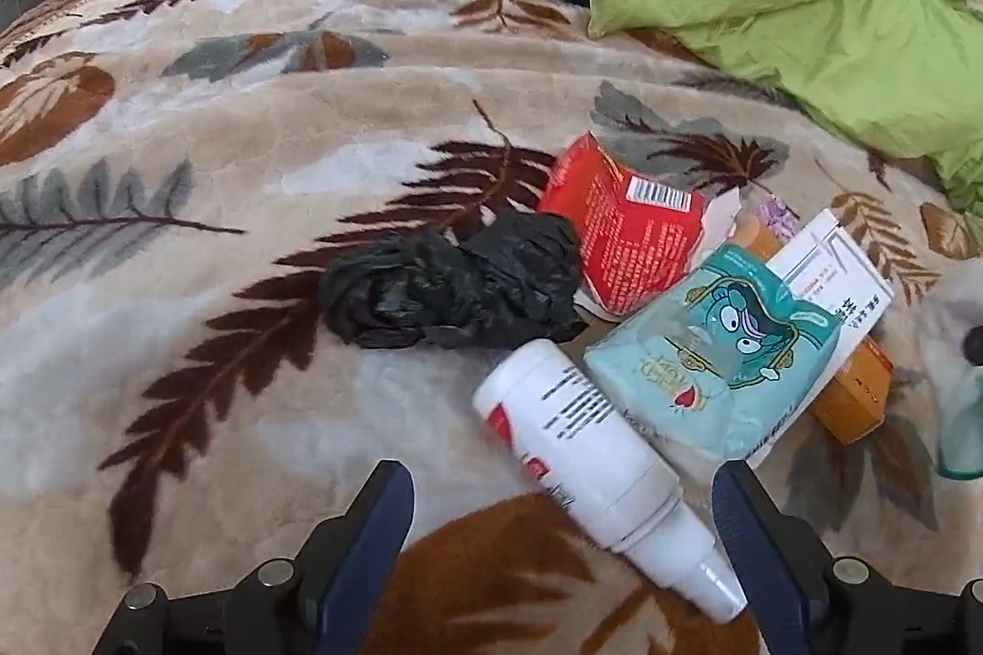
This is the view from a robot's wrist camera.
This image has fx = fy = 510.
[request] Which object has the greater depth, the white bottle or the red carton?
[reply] red carton
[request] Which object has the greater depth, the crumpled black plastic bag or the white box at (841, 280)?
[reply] white box
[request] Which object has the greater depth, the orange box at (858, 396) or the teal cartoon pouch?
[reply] orange box
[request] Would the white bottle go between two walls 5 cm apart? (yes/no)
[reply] yes
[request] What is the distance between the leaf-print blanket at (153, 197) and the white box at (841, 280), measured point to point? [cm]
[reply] 27.9
